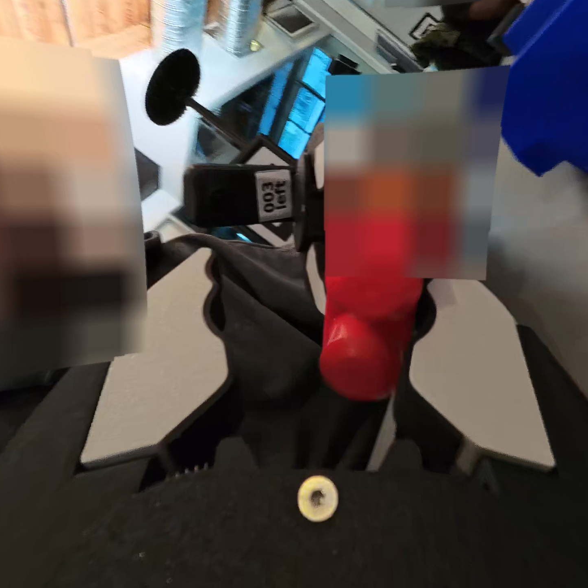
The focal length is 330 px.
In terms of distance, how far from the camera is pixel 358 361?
100mm

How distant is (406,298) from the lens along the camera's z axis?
3.61 inches

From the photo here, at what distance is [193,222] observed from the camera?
235mm

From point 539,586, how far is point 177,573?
4.6 cm

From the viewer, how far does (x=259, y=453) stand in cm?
36.8

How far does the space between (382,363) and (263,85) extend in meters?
5.099

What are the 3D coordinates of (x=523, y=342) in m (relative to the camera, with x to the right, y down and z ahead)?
(0.058, 0.012, 0.078)

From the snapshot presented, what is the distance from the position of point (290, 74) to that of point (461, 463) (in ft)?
18.605

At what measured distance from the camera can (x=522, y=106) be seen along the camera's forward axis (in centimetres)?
19.7

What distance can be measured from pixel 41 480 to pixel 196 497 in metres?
0.029

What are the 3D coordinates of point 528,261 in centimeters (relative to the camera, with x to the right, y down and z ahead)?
(17.4, -2.5, 22.5)

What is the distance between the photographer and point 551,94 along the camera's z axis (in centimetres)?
18.6

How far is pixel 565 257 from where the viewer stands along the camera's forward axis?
7.67 inches

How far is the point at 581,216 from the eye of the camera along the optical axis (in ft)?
0.669

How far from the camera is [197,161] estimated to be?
13.010ft

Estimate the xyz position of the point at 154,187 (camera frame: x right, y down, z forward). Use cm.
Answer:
(-146.1, -115.7, 354.6)
